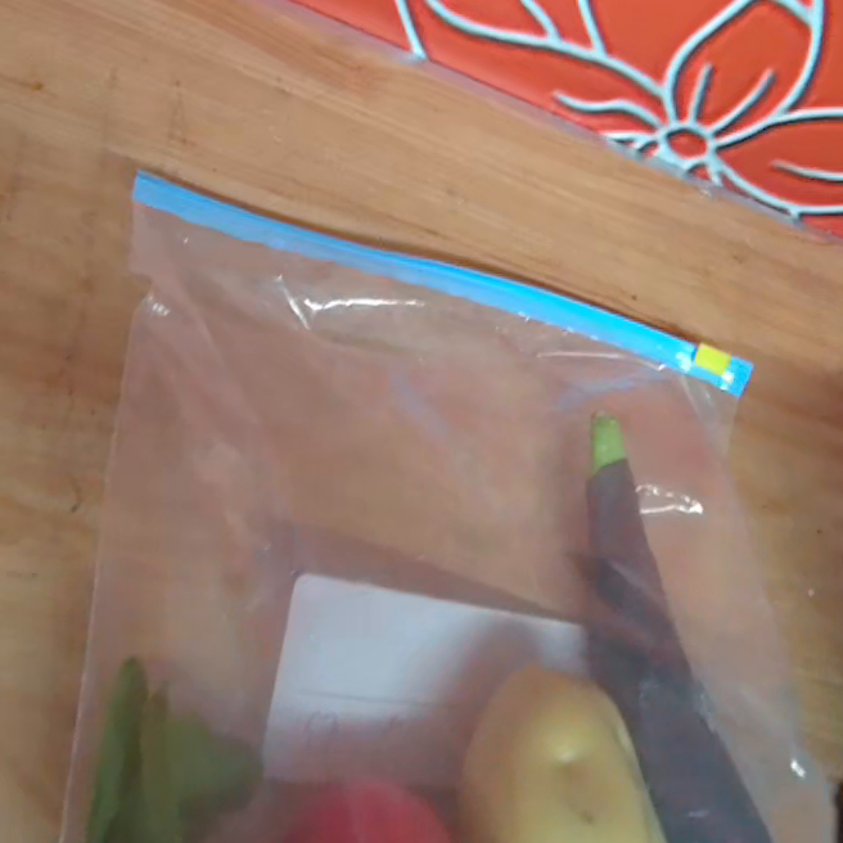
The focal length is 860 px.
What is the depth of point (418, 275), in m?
0.356
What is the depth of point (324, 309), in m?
0.344
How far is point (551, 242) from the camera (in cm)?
41.1
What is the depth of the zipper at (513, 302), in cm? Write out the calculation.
Actual size ~ 27.2 cm
Edge pixels: (135, 186), (751, 376)
Apparent size = sqrt((751 - 135)**2 + (376 - 186)**2) = 645 px
Distance from the camera = focal length * actual size / apparent size = 860 * 27.2 / 645 = 36.3 cm
